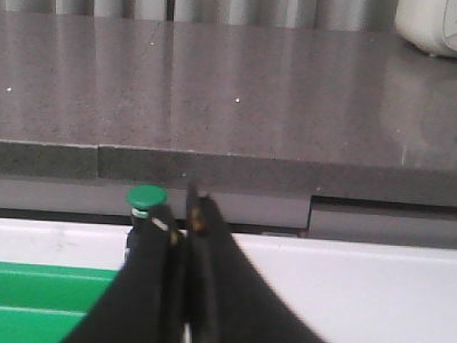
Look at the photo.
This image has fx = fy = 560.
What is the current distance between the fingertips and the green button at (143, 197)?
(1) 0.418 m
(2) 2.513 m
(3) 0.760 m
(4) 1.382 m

1

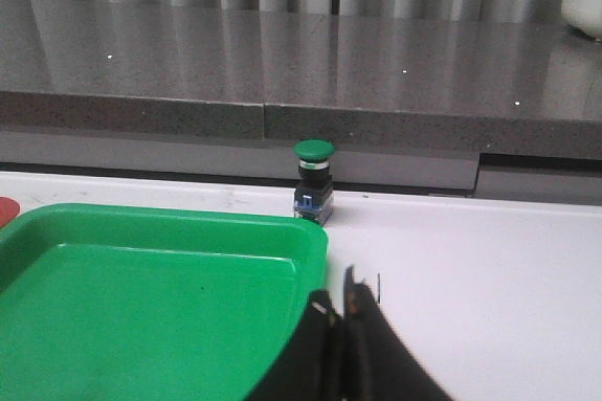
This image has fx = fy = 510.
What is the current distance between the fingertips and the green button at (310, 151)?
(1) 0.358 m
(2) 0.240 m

1

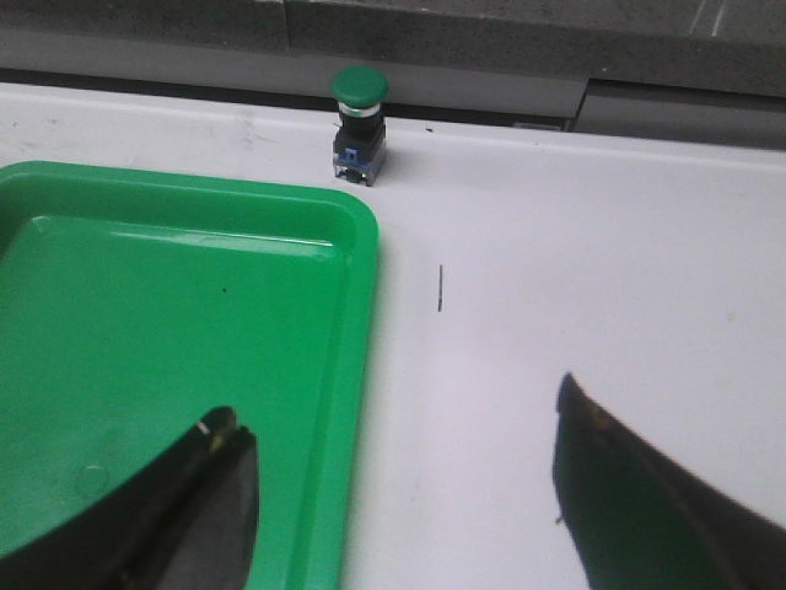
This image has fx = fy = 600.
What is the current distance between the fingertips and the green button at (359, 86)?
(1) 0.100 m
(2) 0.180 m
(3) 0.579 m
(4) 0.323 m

4

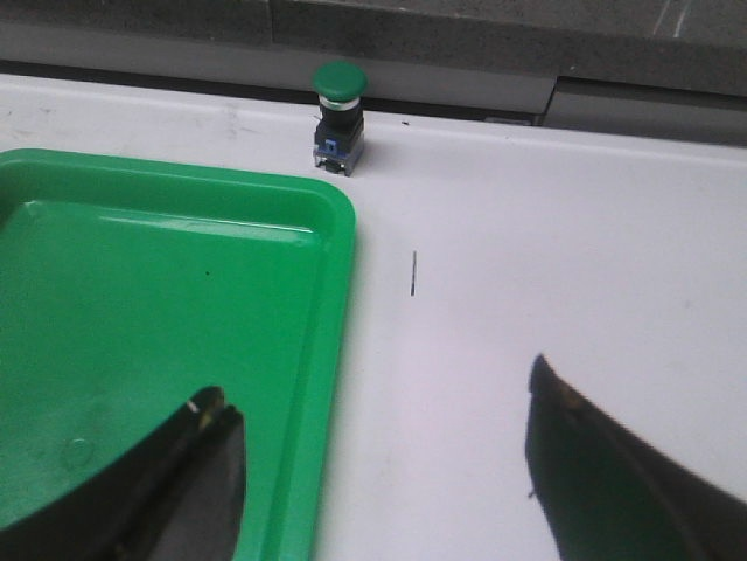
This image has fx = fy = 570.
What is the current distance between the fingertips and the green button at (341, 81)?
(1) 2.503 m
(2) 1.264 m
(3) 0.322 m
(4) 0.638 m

3

